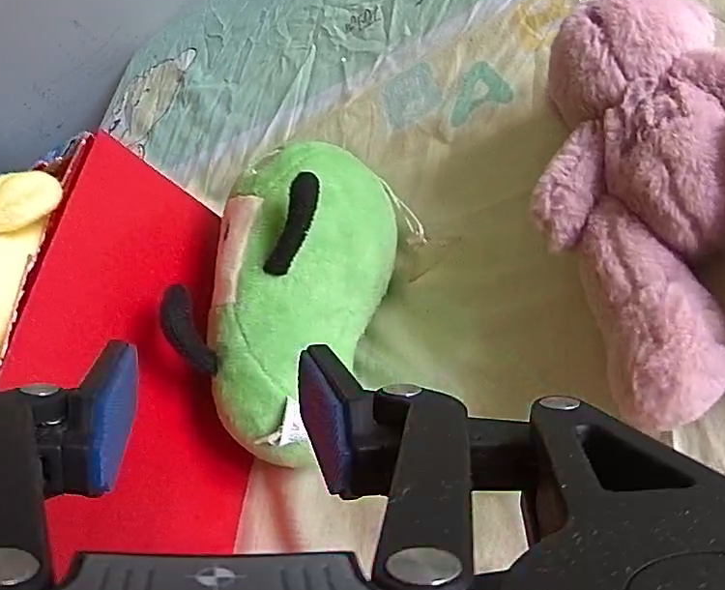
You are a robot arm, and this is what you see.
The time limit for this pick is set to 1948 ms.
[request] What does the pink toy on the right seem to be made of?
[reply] Soft, fluffy plush fabric
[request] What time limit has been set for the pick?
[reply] The time limit is 1948 ms.
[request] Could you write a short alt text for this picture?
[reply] A robot gripper reaches toward a soft toy lying on a patterned sheet, with another toy nearby.
[request] checking depth order, the surface at <486, 353> or the surface at <648, 150> nearer the camera?
[reply] the surface at <648, 150>
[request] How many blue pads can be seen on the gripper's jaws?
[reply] There are two blue pads.
[request] Please tell me the depth of the surface at <608, 180> as seen from the camera. No need to be exact.
[reply] 22 centimeters
[request] From this vantage point, how far off is the surface at <246, 139>? No need to be exact.
[reply] 47 centimeters
[request] The green plush toy at <295, 286> closer than the surface at <11, 87>? Reply YES or NO.
[reply] YES
